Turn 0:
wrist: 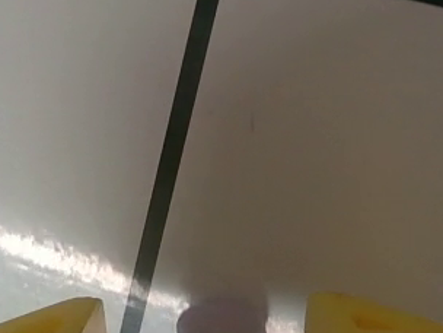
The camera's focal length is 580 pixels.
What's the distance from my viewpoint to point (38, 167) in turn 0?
About 114 mm.
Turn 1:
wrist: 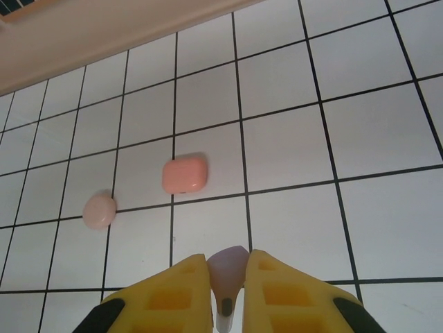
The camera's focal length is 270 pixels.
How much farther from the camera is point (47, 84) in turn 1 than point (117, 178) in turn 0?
441 mm.
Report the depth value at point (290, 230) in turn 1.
About 291 mm.
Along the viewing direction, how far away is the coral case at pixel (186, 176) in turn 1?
About 338 mm.
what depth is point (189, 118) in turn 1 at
About 391 mm.
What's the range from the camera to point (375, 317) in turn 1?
About 241 mm.
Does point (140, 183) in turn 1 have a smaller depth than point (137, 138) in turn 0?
No.
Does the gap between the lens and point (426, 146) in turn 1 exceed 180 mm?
Yes.
